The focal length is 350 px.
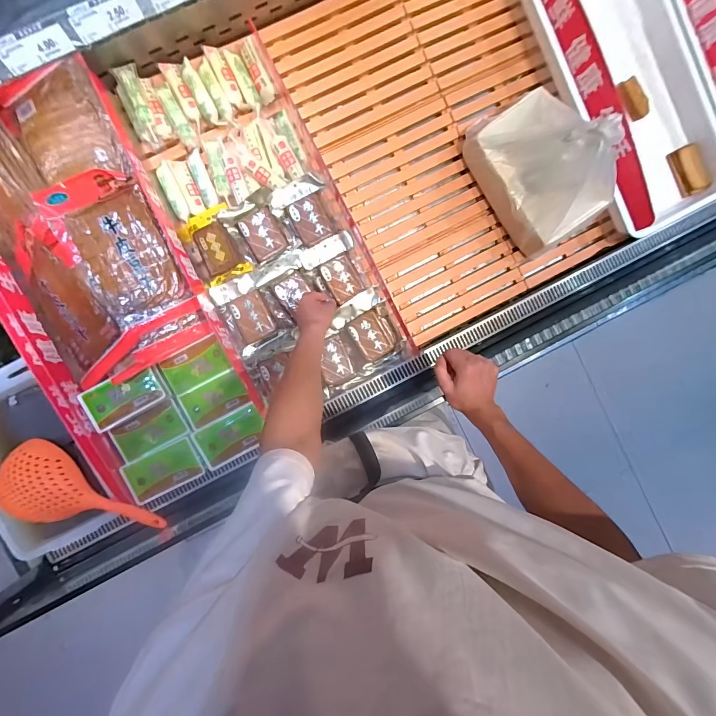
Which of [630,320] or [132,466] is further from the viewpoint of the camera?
[630,320]

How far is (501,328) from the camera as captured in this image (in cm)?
81.3

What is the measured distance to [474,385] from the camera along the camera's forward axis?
572mm

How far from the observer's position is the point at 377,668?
17.1cm

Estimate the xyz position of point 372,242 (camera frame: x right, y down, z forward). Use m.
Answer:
(0.035, -0.281, 0.844)

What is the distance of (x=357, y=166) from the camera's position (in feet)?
2.733

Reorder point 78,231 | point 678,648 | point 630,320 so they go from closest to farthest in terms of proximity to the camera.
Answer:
point 678,648
point 78,231
point 630,320

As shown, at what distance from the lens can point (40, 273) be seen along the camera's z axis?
0.682m

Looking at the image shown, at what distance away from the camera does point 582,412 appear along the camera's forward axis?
5.401 feet

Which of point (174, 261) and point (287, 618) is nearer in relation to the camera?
point (287, 618)

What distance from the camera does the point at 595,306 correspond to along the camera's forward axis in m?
0.797

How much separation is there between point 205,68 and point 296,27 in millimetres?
236

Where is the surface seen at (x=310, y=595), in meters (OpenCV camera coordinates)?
(-0.031, 0.152, 0.224)

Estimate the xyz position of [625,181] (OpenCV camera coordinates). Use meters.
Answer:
(0.593, -0.391, 0.773)

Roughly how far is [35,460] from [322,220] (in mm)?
741

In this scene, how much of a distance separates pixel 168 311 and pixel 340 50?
0.720 m

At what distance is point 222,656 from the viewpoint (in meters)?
0.188

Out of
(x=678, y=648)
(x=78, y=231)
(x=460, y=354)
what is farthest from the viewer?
(x=78, y=231)

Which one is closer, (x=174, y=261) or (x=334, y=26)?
(x=174, y=261)

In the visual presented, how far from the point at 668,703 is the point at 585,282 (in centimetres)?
83.9

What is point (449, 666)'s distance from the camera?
16.7 centimetres

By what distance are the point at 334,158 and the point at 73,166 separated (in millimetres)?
521

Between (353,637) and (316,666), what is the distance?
2.2 cm
